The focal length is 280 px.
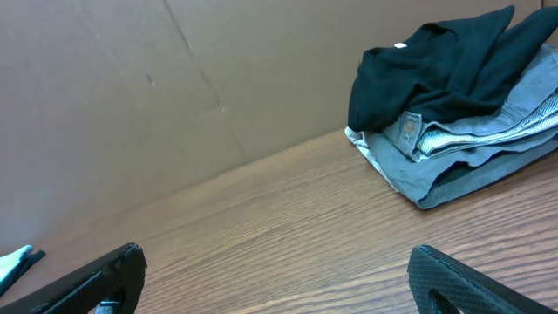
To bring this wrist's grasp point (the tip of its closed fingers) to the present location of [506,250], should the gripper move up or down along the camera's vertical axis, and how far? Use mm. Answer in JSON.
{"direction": "down", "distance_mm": 52}

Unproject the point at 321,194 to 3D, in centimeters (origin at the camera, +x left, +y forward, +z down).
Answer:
(-7.0, 44.4, 6.0)

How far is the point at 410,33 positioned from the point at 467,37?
18.9 centimetres

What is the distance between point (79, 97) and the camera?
57.0 cm

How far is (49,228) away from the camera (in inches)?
28.27

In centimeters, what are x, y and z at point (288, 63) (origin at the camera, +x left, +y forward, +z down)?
(-2.4, 56.9, -18.6)

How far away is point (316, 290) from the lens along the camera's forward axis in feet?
0.973

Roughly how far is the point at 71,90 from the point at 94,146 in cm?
12.5

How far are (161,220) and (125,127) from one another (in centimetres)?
21.5

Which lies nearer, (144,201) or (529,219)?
(529,219)

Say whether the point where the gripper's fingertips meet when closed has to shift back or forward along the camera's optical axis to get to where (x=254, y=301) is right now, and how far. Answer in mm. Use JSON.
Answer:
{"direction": "forward", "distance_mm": 222}

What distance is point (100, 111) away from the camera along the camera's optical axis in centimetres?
58.6

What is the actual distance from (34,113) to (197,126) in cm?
33.2

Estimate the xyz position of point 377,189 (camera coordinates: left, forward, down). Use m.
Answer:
(-0.144, 0.400, 0.048)

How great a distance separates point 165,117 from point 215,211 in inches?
9.35

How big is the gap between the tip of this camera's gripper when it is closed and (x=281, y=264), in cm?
27.3

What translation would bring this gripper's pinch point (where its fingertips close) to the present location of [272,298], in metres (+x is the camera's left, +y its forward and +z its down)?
(0.004, 0.214, 0.122)

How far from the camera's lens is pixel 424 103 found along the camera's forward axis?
0.344 metres

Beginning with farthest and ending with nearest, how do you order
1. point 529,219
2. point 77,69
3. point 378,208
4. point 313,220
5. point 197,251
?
point 77,69
point 197,251
point 313,220
point 378,208
point 529,219

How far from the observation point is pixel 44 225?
28.07 inches

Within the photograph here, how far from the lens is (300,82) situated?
58.8cm

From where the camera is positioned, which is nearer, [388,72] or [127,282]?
[127,282]

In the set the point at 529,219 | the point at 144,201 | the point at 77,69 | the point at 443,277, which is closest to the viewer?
the point at 443,277

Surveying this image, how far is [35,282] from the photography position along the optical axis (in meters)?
0.554

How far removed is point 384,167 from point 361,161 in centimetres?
9.8

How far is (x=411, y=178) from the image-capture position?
333mm

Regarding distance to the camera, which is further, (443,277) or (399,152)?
(399,152)
